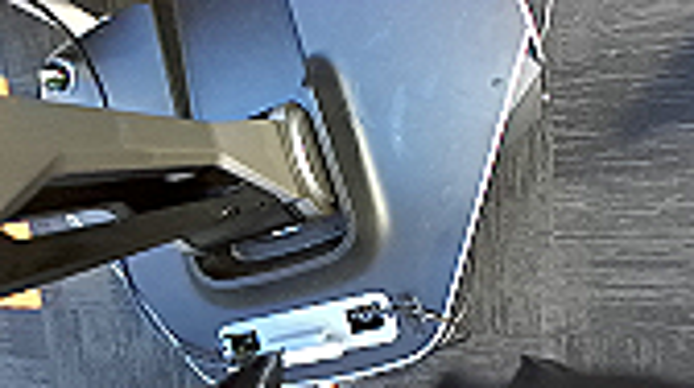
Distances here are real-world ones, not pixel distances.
| Euclidean distance the spot at (518, 183) to the spot at (167, 352) | 90 cm. |
| range to the spot at (534, 191) | 63 cm. |
| nearest pick (the spot at (311, 142), the spot at (229, 101)) | The spot at (311, 142). |
| true distance the spot at (229, 101) to the spot at (534, 191) | 53 cm. |
